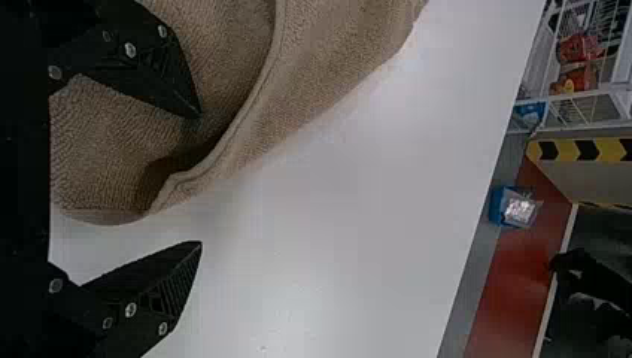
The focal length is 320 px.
The towel located at <142, 140> has a depth from the camera of 7.2 inches.
Seen from the camera, of the point at <392, 206> and the point at <233, 290> the further one is the point at <392, 206>.
Taking depth into account, the point at <322, 294> and the towel located at <142, 140> are 7.2 inches apart.
Checking the point at <303, 293> against the point at <602, 181>, the farther from the camera turns out to be the point at <602, 181>.
Looking through the camera, the point at <322, 294> is about 10.8 inches away.
A straight line from the point at <233, 290> to the point at <406, 91> would be 9.3 inches long.
The actual distance between the point at <303, 293> and the point at <392, 206> is close to 4.6 inches.
The z-distance from the camera to the point at <406, 91> is 12.4 inches.
